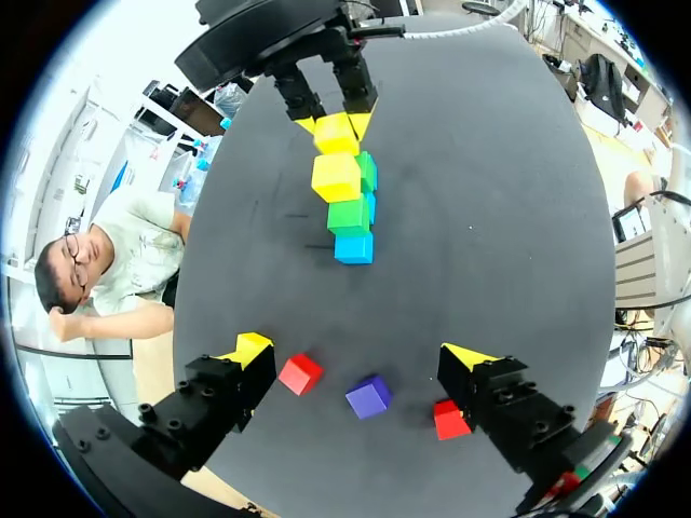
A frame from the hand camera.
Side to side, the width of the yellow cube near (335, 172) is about 3.7 cm.
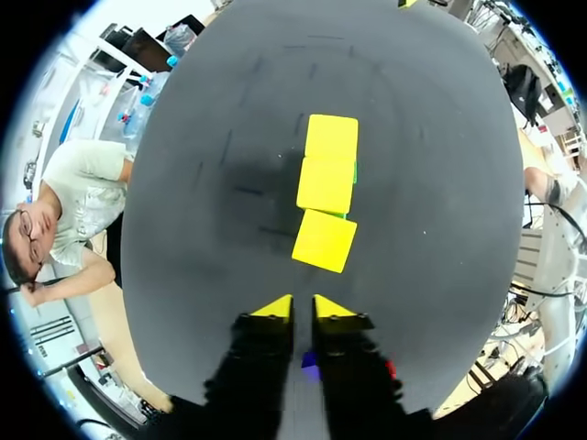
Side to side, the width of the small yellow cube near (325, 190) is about 3.1 cm.
